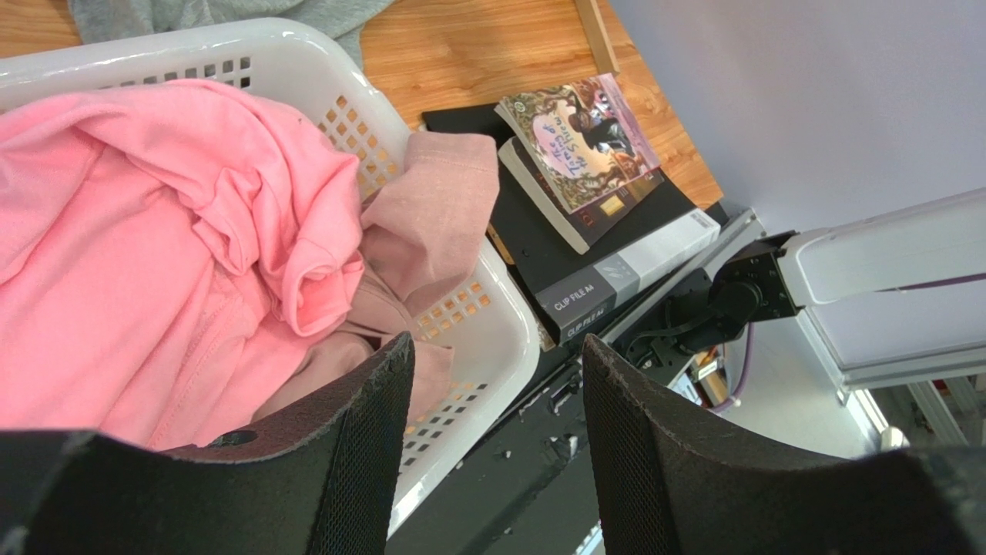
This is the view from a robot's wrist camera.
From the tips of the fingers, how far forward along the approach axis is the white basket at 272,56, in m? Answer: 0.205 m
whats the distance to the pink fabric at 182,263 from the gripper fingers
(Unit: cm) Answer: 18.1 cm
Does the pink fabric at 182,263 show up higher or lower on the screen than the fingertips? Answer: Higher
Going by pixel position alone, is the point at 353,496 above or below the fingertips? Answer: Below
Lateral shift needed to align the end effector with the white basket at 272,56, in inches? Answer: Left by 5.3 in
